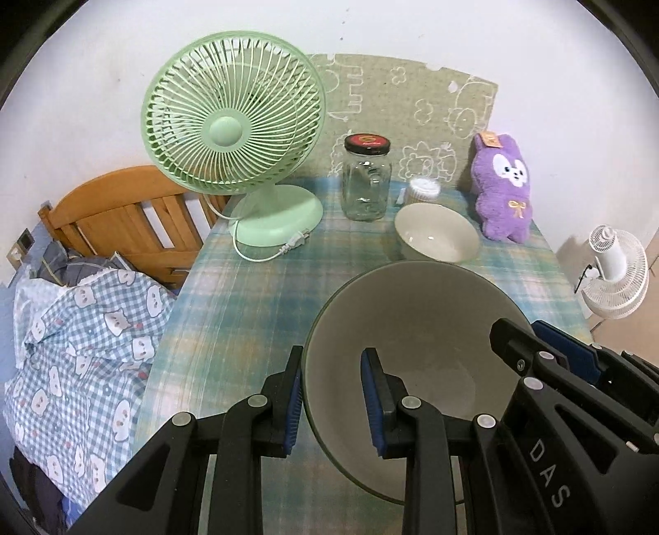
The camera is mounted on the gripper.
Question: depth of the plaid-covered table seen at (x=246, y=312)
Answer: 32.1 cm.

Question: is there a smaller cream bowl here
Answer yes or no.
Answer: Yes.

Question: What distance separates the large grey bowl seen at (x=416, y=350) from the camera?
Answer: 14.6 cm.

